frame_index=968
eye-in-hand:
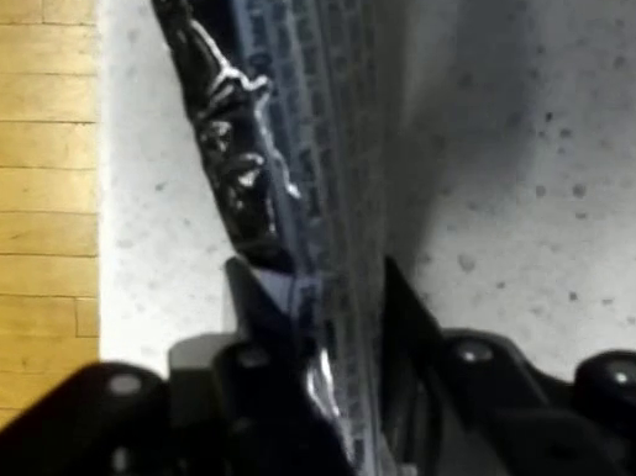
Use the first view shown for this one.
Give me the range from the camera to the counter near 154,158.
About 170 millimeters.
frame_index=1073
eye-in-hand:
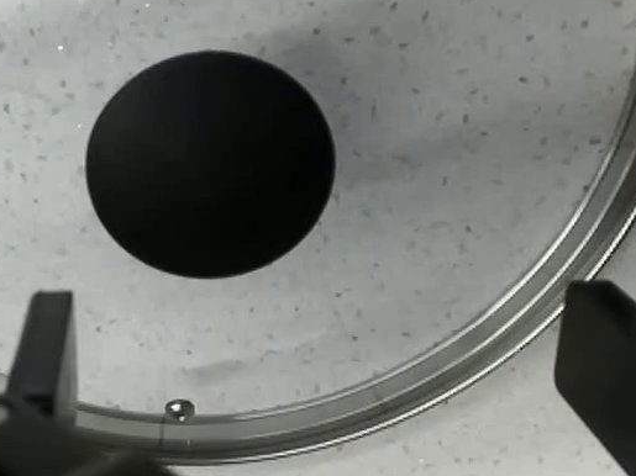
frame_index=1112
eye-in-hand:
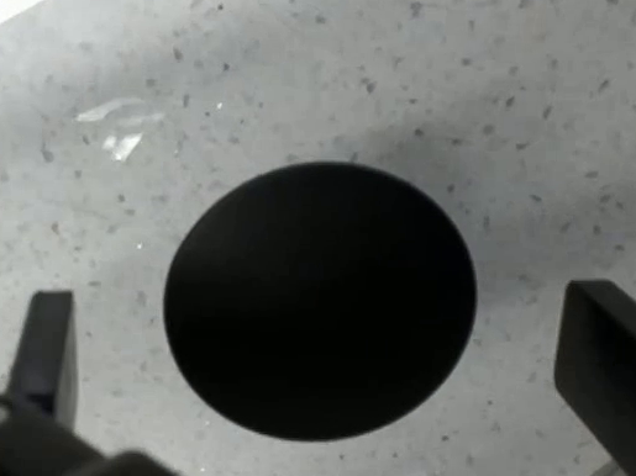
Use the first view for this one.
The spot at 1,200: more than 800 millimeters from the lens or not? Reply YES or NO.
YES.
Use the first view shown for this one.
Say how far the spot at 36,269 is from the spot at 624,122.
Around 1026 millimeters, point to point.
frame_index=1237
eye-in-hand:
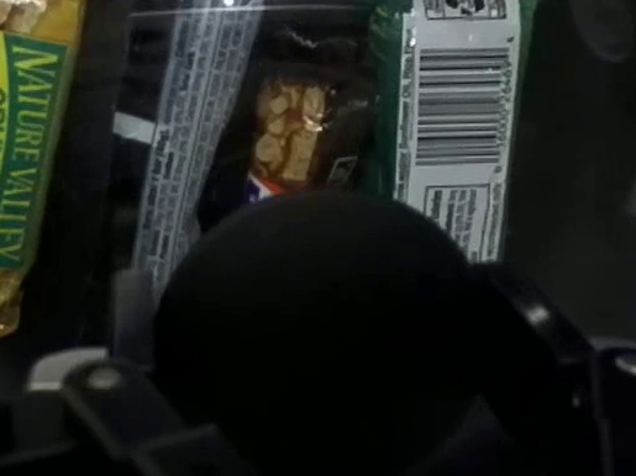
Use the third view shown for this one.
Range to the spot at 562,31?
The depth is 227 millimeters.
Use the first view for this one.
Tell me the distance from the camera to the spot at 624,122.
Looks like 179 millimeters.
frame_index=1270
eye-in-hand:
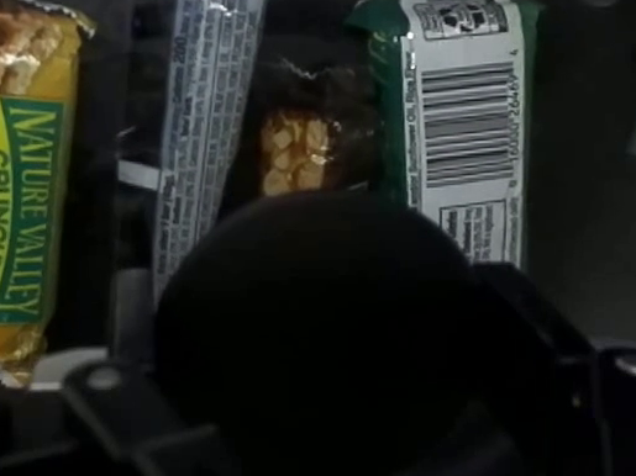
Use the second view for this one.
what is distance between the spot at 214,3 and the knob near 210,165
Looks like 70 millimeters.
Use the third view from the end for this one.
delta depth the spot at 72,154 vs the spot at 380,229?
It's 52 millimeters farther away.
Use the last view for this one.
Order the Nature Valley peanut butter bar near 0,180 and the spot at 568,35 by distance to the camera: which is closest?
Should be the Nature Valley peanut butter bar near 0,180.
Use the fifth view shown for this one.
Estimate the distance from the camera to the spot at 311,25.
The spot at 311,25 sits about 257 millimeters away.
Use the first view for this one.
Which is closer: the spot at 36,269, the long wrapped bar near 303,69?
Pretty sure it's the long wrapped bar near 303,69.
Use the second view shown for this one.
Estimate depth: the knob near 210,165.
About 208 millimeters from the camera.
